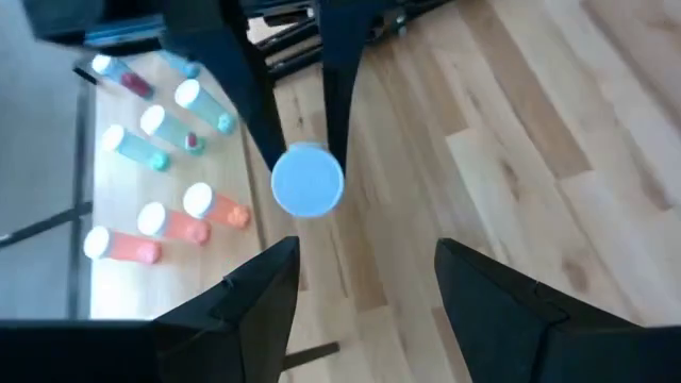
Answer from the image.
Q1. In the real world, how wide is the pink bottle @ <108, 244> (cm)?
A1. roughly 2.4 cm

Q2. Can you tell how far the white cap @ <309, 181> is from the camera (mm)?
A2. roughly 131 mm

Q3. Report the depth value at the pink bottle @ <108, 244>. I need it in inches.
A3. roughly 11.3 in

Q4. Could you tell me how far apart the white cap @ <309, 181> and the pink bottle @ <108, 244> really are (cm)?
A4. roughly 24.5 cm

